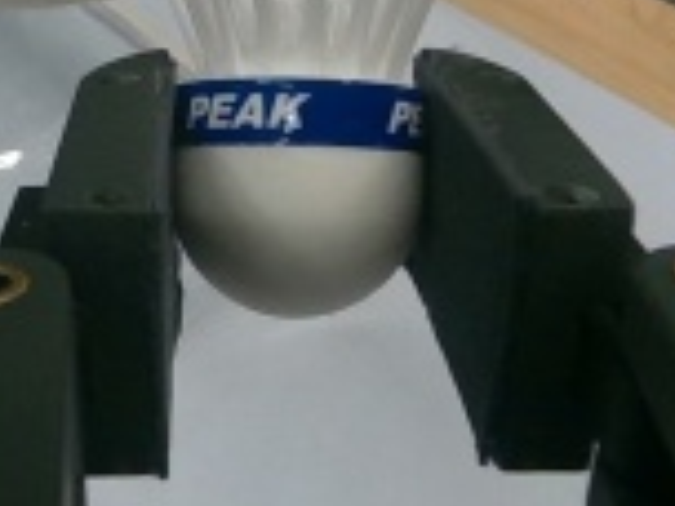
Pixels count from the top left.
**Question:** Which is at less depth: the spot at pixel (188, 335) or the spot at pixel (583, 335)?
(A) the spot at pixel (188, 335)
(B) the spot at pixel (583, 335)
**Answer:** B

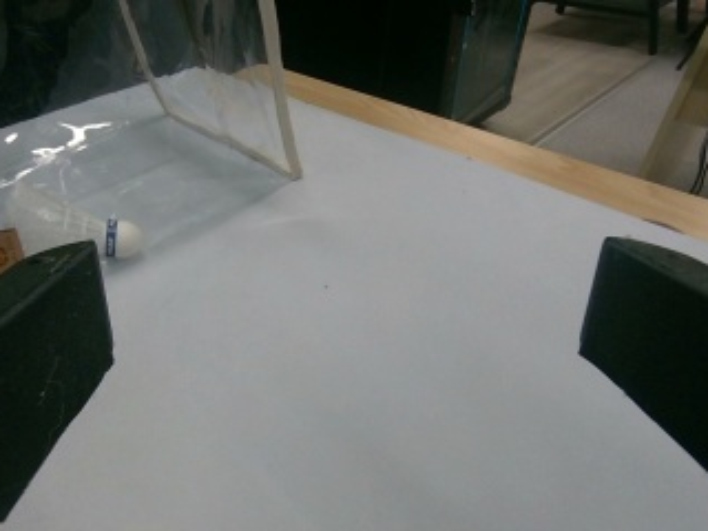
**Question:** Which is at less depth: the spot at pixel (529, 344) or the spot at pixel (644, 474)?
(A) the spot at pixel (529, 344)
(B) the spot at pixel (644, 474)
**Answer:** B

